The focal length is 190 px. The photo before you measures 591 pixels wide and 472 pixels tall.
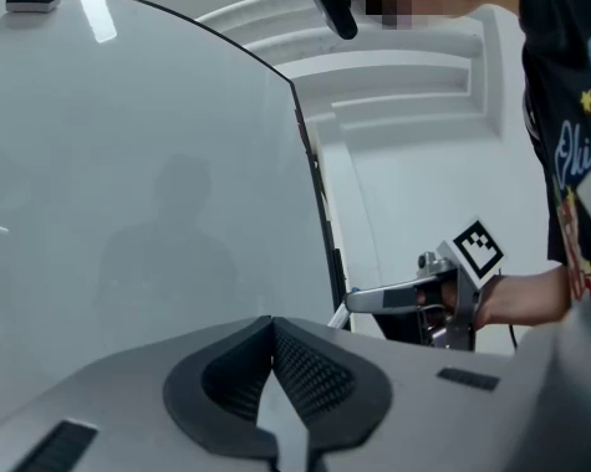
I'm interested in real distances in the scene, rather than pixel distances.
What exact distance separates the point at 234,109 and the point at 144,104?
168 millimetres

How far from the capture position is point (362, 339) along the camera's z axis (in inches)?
3.12

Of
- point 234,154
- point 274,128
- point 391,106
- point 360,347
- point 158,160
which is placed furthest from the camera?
point 391,106

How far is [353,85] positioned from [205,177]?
1.072 meters

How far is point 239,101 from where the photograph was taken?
0.317 meters

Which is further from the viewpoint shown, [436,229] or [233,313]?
[436,229]

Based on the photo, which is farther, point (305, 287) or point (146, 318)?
point (305, 287)

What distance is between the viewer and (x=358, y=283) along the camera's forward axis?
0.631 meters

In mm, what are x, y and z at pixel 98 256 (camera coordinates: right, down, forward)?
(-182, 23, 121)

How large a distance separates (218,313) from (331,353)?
17.3cm

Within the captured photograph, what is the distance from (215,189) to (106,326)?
204 millimetres

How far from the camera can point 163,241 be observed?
0.173 meters

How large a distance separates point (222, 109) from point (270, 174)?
0.493 feet

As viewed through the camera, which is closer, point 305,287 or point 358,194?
point 305,287

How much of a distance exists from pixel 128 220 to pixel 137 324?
10.6 cm

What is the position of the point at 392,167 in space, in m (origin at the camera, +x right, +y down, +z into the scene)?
(0.427, -0.292, 0.753)

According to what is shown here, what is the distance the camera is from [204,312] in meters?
0.190

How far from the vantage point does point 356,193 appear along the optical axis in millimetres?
708

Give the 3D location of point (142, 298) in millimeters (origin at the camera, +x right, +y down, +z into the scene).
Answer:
(-147, 65, 145)

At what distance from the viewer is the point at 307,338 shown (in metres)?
0.085

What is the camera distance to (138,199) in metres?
0.159

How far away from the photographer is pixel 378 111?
0.833m

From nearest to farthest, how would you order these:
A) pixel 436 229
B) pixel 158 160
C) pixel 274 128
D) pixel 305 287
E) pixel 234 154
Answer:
pixel 158 160, pixel 234 154, pixel 305 287, pixel 274 128, pixel 436 229
